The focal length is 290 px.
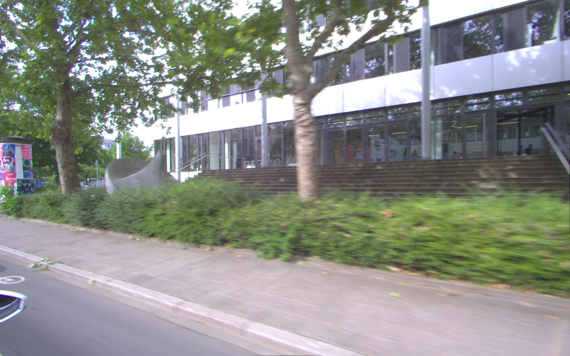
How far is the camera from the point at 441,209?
4.85 meters

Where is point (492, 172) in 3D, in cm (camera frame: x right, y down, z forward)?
(698, -36, 985)

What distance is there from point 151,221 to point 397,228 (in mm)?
5459

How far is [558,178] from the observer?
334 inches

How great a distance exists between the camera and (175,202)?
680 cm

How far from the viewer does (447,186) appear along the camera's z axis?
9.68 meters

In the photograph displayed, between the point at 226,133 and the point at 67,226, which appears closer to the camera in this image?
the point at 67,226

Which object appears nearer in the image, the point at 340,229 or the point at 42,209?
the point at 340,229

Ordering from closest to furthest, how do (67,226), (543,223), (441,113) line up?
(543,223), (67,226), (441,113)

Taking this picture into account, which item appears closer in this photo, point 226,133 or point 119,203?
point 119,203

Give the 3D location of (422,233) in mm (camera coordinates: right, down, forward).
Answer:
(1874, 654, 4001)

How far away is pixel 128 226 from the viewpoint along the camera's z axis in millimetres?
7530

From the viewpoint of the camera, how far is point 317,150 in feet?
17.8

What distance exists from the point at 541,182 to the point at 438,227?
7145 mm

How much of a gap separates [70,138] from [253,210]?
28.9ft

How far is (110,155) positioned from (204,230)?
4409 cm

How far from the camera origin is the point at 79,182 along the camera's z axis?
11021 millimetres

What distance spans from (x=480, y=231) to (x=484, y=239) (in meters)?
0.13

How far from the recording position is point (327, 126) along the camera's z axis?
61.6 feet

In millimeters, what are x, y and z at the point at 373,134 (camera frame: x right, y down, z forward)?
(8752, -4670, 28767)

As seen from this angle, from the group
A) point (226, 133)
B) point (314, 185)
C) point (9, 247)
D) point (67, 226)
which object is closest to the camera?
point (314, 185)

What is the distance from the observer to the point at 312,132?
5364mm

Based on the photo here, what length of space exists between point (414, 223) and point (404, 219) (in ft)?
1.14
